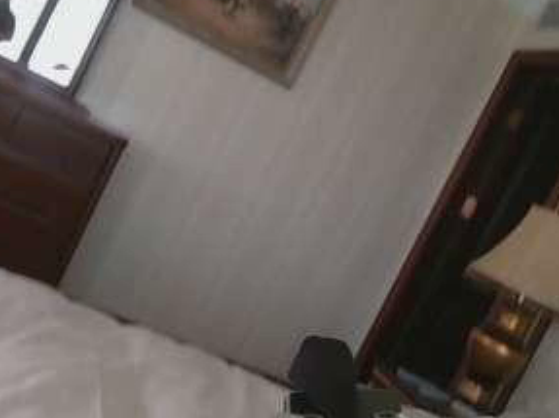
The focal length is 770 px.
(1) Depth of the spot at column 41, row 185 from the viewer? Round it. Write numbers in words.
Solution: two hundred ninety-one centimetres
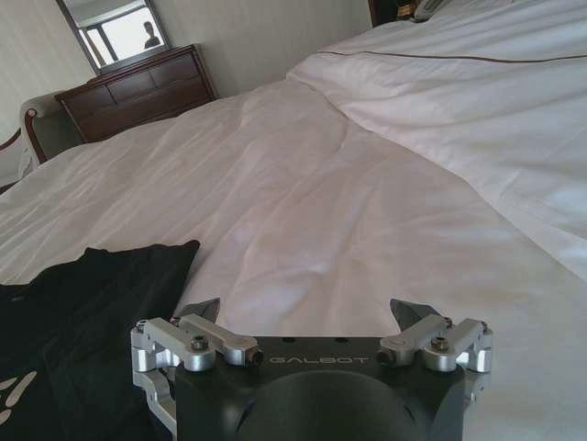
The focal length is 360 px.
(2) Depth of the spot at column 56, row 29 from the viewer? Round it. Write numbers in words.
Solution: two hundred ninety-nine centimetres
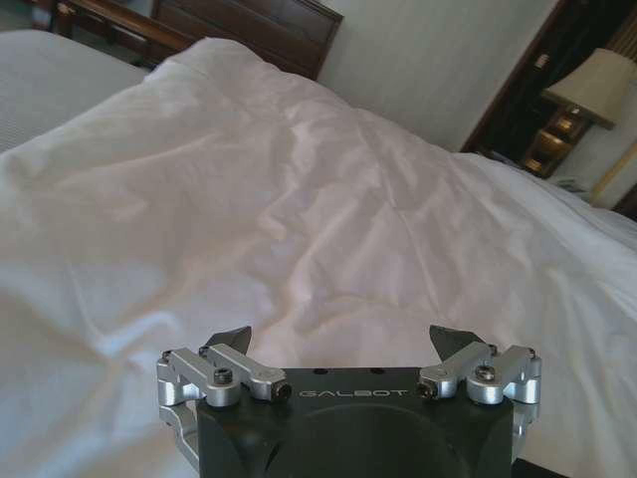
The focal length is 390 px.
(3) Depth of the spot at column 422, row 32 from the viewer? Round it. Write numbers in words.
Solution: three hundred sixteen centimetres
